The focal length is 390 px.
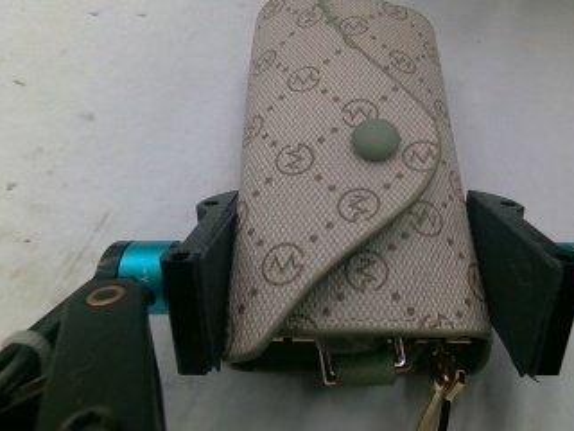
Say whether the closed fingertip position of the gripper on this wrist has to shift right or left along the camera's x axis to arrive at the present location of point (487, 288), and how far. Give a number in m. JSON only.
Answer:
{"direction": "right", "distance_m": 0.024}

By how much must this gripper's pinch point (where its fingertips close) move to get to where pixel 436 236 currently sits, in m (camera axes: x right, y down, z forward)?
(0.011, -0.003, -0.034)

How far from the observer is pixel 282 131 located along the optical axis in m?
0.089

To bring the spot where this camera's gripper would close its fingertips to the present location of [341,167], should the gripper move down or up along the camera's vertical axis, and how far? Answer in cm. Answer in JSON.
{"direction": "up", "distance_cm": 1.7}

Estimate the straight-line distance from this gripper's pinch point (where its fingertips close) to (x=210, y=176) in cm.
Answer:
4.9

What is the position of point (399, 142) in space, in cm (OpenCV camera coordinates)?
(2.3, -1.5, 7.9)

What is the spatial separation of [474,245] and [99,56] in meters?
0.148

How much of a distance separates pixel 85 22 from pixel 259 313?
151mm

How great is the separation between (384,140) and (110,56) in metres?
0.122

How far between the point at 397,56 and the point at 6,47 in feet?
0.487

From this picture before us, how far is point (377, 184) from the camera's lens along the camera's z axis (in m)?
0.077

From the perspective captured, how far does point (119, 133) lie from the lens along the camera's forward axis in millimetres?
134

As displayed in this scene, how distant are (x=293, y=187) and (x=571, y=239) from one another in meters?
0.088

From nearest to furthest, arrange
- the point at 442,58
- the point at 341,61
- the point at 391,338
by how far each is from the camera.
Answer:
the point at 391,338, the point at 341,61, the point at 442,58

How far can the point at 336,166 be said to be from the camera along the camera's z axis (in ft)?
0.267

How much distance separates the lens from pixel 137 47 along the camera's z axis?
0.154 m

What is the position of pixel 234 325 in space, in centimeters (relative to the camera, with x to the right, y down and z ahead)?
(-1.0, 2.2, 7.7)

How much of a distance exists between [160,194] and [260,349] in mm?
68

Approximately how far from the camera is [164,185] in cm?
12.4

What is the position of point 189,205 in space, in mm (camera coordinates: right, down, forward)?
(-29, -3, 120)

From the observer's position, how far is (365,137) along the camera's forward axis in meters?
0.079

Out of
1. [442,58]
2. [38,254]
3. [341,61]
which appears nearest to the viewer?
[341,61]

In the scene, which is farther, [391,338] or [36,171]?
[36,171]

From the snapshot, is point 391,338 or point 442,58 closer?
point 391,338

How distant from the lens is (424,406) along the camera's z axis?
86 mm

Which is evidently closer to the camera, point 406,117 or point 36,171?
point 406,117

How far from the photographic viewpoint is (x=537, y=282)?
65mm
